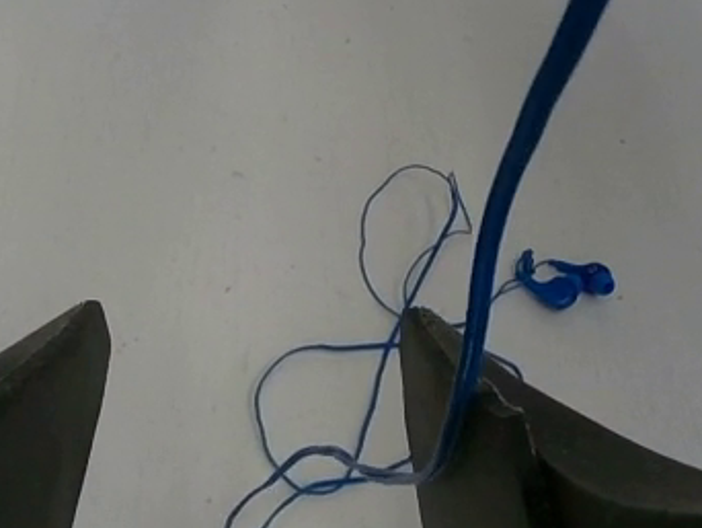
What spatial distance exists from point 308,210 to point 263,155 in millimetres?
40

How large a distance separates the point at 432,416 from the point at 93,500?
0.217 m

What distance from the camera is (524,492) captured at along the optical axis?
85 mm

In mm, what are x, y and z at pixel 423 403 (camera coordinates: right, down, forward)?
(12, 23, 137)

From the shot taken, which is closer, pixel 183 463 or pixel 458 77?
pixel 183 463

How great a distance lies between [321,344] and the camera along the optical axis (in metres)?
0.367

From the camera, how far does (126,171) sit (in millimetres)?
387

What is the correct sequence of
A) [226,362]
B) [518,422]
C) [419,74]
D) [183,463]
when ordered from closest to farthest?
1. [518,422]
2. [183,463]
3. [226,362]
4. [419,74]

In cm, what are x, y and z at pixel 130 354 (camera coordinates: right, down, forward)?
(-9.5, 3.9, 34.0)

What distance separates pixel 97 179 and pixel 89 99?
0.052 metres

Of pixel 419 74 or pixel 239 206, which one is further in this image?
pixel 419 74

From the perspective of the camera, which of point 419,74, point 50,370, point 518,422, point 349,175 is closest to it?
point 518,422

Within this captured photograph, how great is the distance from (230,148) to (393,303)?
115mm

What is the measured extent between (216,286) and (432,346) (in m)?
0.248

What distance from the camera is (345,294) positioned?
15.16 inches

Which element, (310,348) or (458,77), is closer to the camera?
(310,348)

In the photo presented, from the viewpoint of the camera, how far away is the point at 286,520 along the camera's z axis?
12.69 inches

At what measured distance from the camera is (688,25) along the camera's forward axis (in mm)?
577

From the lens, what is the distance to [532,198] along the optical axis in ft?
1.476

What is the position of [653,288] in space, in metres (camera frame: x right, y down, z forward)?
(0.159, 0.013, 0.439)

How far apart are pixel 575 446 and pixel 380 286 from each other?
30.5 cm

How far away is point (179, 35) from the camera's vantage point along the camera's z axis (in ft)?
1.456

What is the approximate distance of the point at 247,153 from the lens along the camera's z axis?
16.25 inches
